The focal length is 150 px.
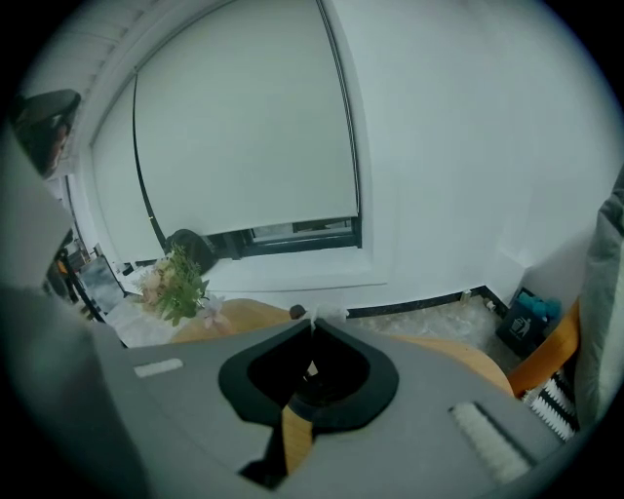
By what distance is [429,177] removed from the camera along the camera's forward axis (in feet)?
1.618

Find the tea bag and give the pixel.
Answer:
(324, 315)

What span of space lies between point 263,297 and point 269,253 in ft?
1.016

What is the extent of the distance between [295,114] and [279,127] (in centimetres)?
10.7

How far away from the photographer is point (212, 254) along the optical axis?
1.020m

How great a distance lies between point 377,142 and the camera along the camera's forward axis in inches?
18.30

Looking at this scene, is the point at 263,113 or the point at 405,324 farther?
the point at 405,324

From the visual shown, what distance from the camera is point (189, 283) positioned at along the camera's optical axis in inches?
11.20

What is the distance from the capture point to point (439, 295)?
0.797 m

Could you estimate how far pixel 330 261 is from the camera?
88.2 cm

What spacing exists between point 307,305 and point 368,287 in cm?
39.6

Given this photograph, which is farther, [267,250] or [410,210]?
[267,250]

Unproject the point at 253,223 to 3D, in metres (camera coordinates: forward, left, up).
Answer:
(0.858, 0.367, 0.141)

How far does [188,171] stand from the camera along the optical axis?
74.7 cm

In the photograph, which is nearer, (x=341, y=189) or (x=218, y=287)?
(x=341, y=189)

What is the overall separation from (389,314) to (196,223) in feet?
4.940

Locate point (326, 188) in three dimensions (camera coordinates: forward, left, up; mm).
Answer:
(744, -64, 307)

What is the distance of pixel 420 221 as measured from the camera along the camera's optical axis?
0.591 metres
